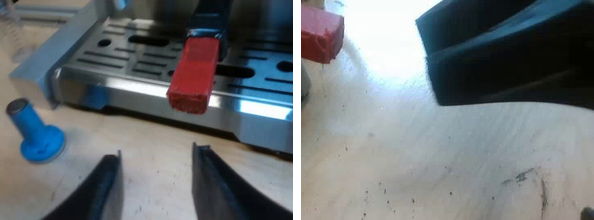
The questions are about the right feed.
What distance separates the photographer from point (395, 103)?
41.7cm

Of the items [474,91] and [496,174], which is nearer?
[474,91]

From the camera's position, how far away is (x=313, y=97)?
1.348 feet

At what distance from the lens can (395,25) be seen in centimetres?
50.5

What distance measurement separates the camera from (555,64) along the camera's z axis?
197 mm

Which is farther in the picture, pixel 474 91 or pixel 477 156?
pixel 477 156

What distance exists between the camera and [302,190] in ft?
1.110

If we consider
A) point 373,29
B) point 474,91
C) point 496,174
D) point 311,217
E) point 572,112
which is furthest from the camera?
point 373,29

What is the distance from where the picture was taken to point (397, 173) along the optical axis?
358mm

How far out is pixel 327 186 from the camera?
343mm

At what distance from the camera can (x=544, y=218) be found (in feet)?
1.124

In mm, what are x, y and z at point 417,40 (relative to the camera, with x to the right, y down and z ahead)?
(-30, -68, 488)

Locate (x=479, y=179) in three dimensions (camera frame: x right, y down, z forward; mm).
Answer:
(24, 51, 363)

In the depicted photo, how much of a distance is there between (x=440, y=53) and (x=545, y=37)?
0.043 m

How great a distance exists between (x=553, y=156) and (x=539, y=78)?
19.9 cm

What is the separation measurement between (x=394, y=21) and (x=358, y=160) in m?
0.194

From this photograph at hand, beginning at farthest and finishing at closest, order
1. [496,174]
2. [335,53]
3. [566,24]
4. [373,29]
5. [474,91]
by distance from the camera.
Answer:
[373,29] → [496,174] → [335,53] → [474,91] → [566,24]

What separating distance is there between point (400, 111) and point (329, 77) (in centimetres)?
7.5

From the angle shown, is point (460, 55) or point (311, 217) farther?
point (311, 217)

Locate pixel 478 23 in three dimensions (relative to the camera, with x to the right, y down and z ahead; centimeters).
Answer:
(1.5, -4.1, 23.7)

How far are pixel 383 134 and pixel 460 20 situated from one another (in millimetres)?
172

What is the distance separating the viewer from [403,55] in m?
0.469

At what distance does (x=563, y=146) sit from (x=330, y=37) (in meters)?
0.234
